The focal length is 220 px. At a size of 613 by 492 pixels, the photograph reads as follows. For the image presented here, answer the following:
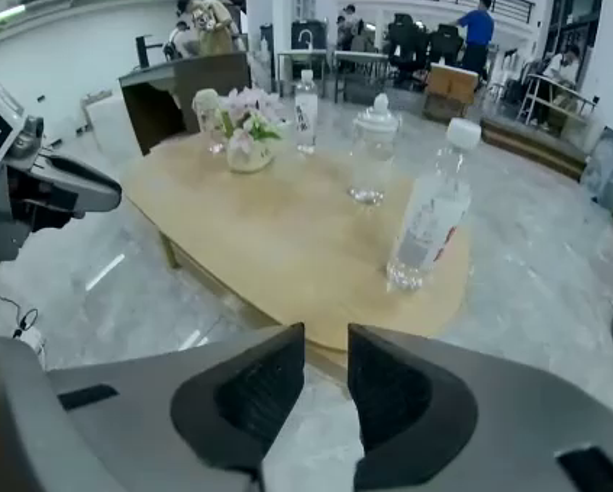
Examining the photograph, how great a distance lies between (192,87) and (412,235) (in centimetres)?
113.3

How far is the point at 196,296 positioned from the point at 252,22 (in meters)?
4.67

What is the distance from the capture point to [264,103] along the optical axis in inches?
17.34

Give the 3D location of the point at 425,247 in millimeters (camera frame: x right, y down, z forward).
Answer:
(136, 4, 230)

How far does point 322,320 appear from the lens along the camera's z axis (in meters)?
0.28

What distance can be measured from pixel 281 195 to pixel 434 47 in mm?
3766

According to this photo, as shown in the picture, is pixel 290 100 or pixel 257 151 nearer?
pixel 257 151

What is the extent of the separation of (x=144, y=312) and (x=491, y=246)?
1.61 meters

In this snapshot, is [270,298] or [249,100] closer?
[270,298]

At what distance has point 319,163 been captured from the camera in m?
0.56

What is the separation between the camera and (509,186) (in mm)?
1289

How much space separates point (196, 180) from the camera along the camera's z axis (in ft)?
1.70

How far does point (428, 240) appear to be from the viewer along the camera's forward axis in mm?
223

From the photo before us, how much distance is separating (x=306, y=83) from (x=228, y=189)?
345 millimetres

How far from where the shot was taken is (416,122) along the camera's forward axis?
2280 millimetres

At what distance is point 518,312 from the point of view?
2.152 ft

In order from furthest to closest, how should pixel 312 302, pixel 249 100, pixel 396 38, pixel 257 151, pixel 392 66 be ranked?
pixel 392 66 → pixel 396 38 → pixel 257 151 → pixel 249 100 → pixel 312 302

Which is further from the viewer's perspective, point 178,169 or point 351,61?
point 351,61

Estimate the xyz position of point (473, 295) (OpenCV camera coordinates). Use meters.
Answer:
(0.667, 0.218, 0.743)

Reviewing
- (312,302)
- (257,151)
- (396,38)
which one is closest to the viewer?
(312,302)

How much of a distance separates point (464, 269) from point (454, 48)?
3.73 m

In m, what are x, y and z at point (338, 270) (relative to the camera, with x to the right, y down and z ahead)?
(0.047, 0.037, 0.325)

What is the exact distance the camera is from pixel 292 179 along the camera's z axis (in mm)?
505
